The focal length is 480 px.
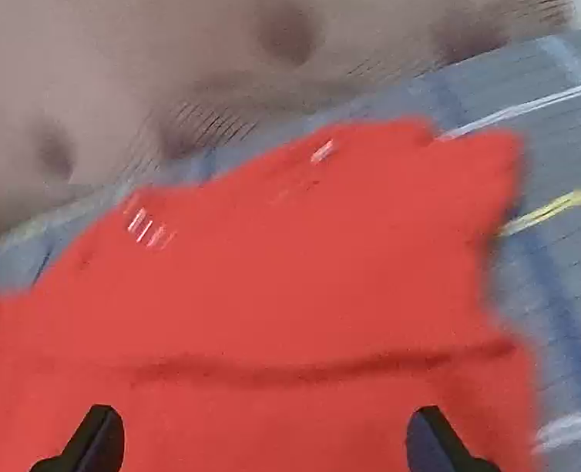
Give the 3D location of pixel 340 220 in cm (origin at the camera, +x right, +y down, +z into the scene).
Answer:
(2.8, -0.9, 26.5)

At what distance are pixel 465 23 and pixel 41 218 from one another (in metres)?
0.497

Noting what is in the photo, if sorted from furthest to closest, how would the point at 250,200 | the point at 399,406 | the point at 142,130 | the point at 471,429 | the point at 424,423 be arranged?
1. the point at 142,130
2. the point at 250,200
3. the point at 399,406
4. the point at 471,429
5. the point at 424,423

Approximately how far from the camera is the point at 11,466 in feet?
0.735

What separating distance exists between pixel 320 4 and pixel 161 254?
23.0 cm

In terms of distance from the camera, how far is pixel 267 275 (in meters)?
0.257

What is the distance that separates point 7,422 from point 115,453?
0.228 m

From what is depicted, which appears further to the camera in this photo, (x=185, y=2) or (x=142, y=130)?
(x=142, y=130)

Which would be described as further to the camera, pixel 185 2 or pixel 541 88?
pixel 185 2

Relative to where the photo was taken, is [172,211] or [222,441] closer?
[222,441]

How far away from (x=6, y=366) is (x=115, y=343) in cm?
12.3

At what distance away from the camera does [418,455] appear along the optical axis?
0.104 meters

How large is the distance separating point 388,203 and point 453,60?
19.8 cm

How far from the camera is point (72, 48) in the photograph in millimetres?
388

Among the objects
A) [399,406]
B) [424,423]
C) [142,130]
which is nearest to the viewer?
[424,423]

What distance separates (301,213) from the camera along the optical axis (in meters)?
0.291

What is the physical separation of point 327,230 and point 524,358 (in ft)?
0.452

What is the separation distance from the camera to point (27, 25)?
1.220 ft

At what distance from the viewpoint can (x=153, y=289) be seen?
0.304 meters

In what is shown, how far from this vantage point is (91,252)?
0.398 metres

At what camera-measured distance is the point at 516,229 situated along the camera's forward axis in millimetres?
213

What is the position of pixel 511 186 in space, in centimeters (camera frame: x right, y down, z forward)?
(11.1, -2.7, 22.1)

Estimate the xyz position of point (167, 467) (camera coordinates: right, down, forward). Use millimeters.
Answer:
(-53, 100, 185)
